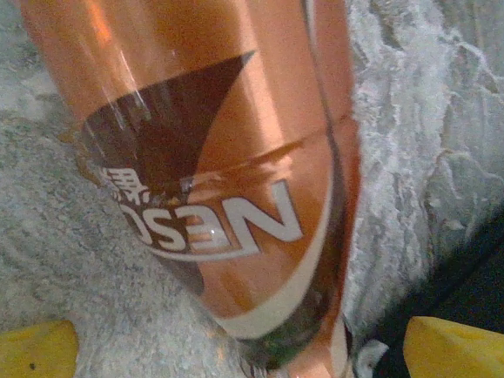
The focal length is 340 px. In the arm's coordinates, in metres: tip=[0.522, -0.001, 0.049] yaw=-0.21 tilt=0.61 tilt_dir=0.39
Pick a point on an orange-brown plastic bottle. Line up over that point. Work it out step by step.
Orange-brown plastic bottle: pixel (213, 166)
Spot straight below the gripper: (238, 338)
Error right in the picture: about -0.021 m
Error up in the picture: about 0.047 m
Picture right, in the arm's axes = (cos(yaw), sin(yaw)) = (cos(-0.21), sin(-0.21)) = (0.978, -0.208)
Picture up, in the arm's axes = (-sin(yaw), cos(yaw)) = (0.208, 0.978)
Move = error right * picture right + error up * picture up = -0.021 * (0.978, -0.208) + 0.047 * (0.208, 0.978) = (-0.011, 0.050) m
New position = tip + move = (0.522, -0.001) + (-0.011, 0.050) = (0.511, 0.049) m
Length of the move = sqrt((-0.011)^2 + 0.050^2) = 0.051 m
Lined up already (within 0.02 m)? 0.051 >= 0.02, so no
